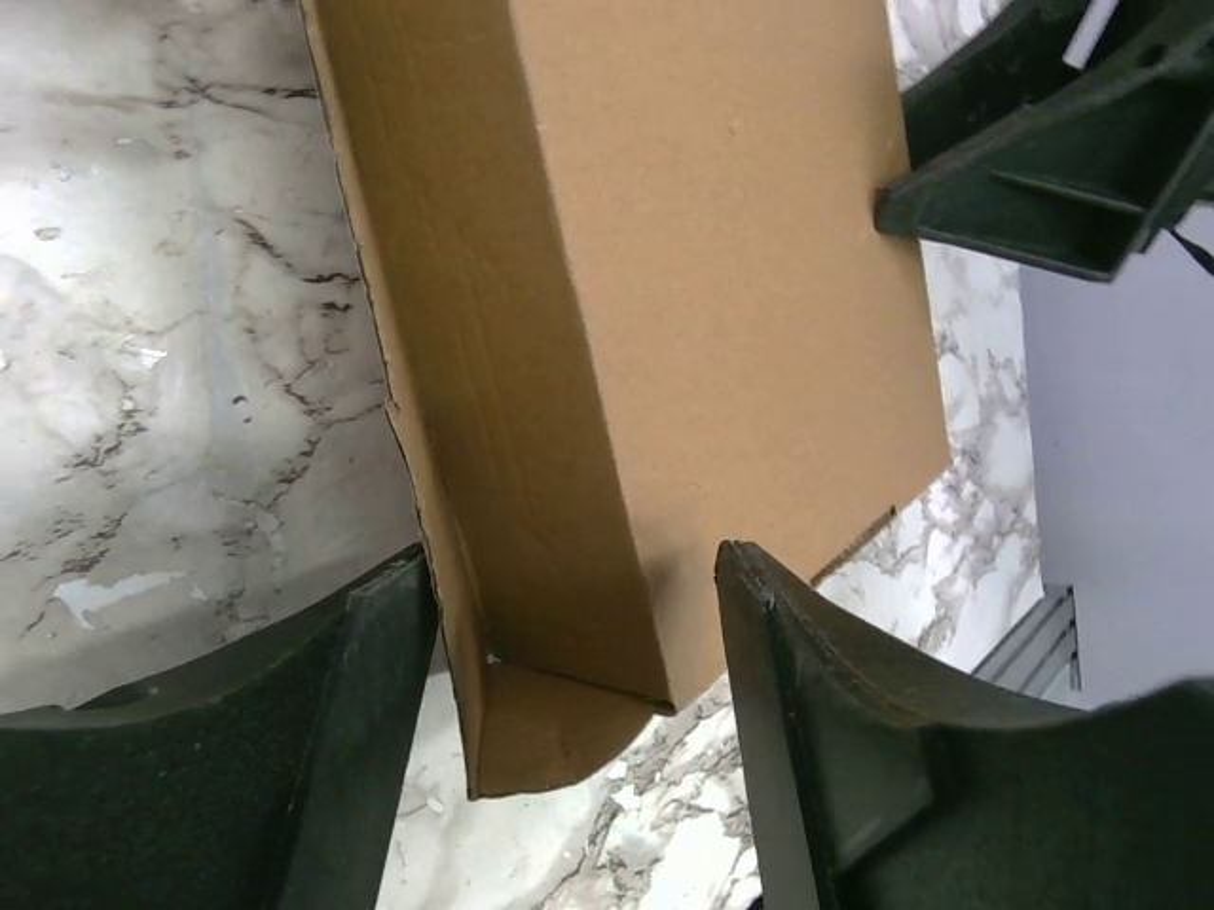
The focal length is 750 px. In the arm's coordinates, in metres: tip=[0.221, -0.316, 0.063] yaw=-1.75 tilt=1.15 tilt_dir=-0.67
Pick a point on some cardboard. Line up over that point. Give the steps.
Cardboard: at (655, 330)
Going straight down, the gripper lands at: (535, 555)
Offset right in the picture ≈ 0.013 m
Offset up in the picture ≈ 0.046 m
Picture right, in the arm's axes = (cos(yaw), sin(yaw)) = (cos(-1.75), sin(-1.75)) = (-0.178, -0.984)
Picture up, in the arm's axes = (-sin(yaw), cos(yaw)) = (0.984, -0.178)
Move = offset right × picture right + offset up × picture up = 0.013 × (-0.178, -0.984) + 0.046 × (0.984, -0.178) = (0.043, -0.021) m
Target = tip + move = (0.221, -0.316) + (0.043, -0.021) = (0.264, -0.337) m
Distance to move = √(0.043² + (-0.021)²) = 0.048 m
Lined up already (within 0.02 m)? 0.048 ≥ 0.02, so no
